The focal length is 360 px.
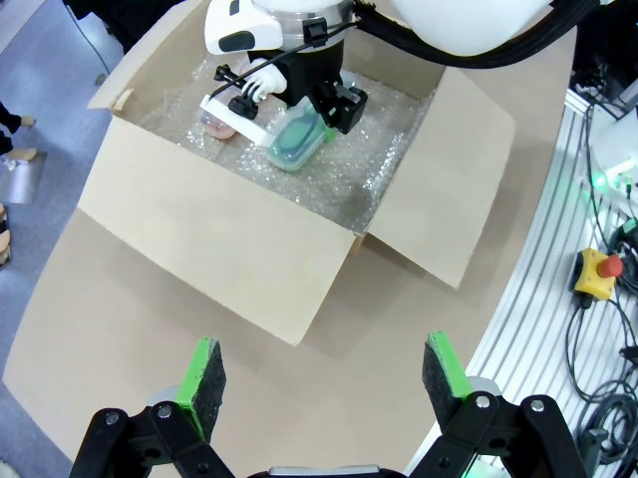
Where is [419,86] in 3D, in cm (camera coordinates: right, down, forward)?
(14.0, -22.1, 45.7)

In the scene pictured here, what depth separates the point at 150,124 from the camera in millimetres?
466

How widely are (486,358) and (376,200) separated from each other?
1.154 ft

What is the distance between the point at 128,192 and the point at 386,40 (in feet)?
1.06

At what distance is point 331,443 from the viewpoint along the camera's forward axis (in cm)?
39.5

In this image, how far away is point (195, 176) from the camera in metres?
0.37

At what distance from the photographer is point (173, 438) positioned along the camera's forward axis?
0.270 feet

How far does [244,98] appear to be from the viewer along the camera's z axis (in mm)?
309

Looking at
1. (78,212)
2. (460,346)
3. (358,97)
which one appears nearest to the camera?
(358,97)

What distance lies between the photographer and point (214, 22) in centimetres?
26.6

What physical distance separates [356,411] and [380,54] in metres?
0.46

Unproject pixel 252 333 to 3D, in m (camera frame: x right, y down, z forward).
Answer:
(-0.080, 0.108, 0.426)

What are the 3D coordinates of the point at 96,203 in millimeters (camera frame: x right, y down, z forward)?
(-277, -51, 389)

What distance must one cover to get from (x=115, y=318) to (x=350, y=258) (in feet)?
1.07

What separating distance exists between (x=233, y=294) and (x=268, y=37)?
9.81 inches

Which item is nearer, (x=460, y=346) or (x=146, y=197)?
(x=146, y=197)

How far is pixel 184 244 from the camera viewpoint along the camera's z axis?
37.1cm

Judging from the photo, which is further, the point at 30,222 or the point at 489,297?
the point at 30,222

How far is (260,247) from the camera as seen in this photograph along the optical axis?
0.36m

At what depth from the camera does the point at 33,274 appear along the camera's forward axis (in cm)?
138.6

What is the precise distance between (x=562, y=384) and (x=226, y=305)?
61.3cm

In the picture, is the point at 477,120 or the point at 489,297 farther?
the point at 489,297

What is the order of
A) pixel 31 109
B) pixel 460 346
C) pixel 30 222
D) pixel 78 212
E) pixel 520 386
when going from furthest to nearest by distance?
pixel 31 109, pixel 30 222, pixel 520 386, pixel 78 212, pixel 460 346
